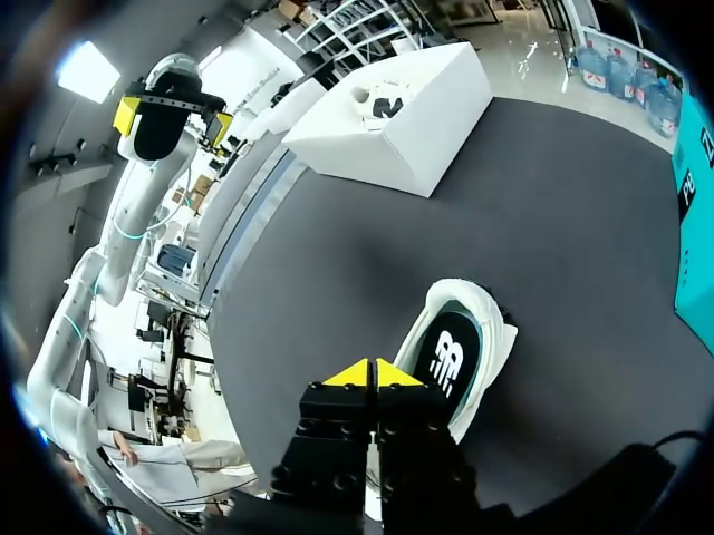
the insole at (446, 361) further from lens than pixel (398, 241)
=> No.
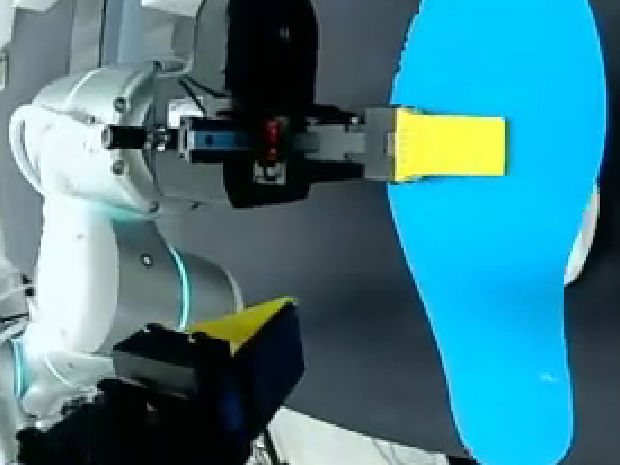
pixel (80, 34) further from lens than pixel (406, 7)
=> Yes.
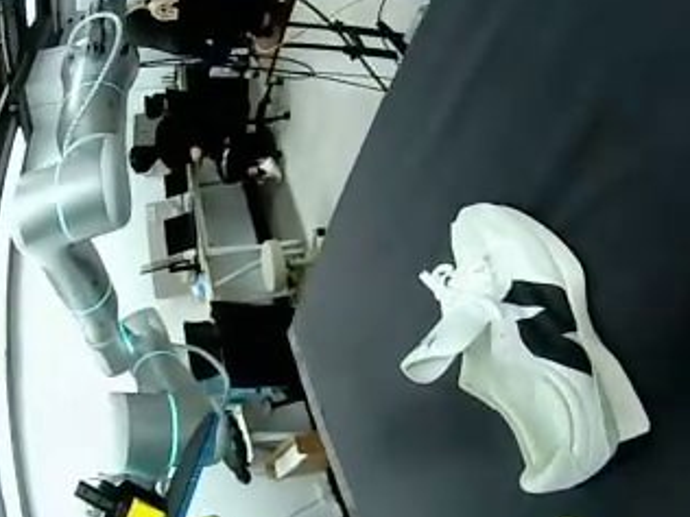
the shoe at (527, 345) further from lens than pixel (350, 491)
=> No.
